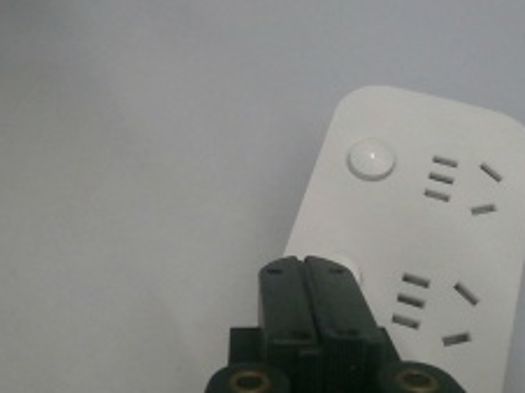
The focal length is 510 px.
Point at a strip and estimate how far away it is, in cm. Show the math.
Position in the image: (451, 222)
Edges: (295, 220), (522, 269)
Size in the image = √((522 - 295)² + (269 - 220)²) = 232 px
True size ≈ 6.7 cm
Depth = focal length · true size / size in the image = 510 · 6.7 / 232 = 14.7 cm
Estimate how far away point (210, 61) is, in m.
0.221
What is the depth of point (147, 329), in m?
0.176
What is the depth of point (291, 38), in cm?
22.4
